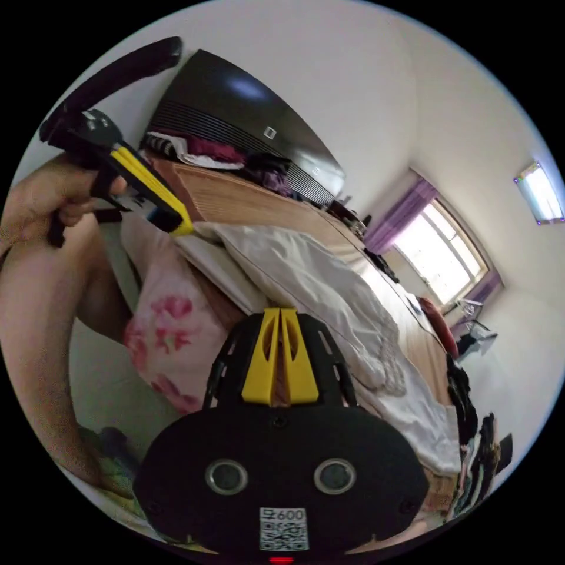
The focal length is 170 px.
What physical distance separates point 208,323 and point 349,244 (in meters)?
1.192

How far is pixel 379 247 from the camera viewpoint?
14.493 feet

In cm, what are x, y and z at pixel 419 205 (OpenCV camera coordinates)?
(386.2, -233.9, 327.9)

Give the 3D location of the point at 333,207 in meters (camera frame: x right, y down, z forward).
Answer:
(0.989, -1.495, 2.729)

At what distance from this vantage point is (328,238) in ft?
2.943

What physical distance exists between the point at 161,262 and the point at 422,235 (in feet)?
19.105

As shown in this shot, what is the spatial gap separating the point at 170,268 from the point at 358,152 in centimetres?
301.7

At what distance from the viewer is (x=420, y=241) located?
12.437ft

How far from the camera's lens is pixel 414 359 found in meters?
0.515

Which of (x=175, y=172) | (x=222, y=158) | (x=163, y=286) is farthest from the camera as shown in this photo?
(x=222, y=158)

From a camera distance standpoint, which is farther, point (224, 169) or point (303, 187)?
point (303, 187)

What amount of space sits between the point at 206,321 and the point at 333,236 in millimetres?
1008

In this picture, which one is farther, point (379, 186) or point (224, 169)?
point (379, 186)

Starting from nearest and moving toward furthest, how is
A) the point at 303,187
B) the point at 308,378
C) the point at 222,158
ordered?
1. the point at 308,378
2. the point at 222,158
3. the point at 303,187

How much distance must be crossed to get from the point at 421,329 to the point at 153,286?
1439 mm

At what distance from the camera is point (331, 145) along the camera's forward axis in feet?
5.115

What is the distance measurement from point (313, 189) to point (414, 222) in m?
4.016

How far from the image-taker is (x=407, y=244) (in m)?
4.062

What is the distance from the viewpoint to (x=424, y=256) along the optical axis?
12.544 ft

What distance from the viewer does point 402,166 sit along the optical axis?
298.2 centimetres

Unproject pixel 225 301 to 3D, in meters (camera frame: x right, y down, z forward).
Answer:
(-0.075, 0.015, 0.227)

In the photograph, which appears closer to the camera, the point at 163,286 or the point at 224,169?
the point at 163,286

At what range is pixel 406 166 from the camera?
305.1cm
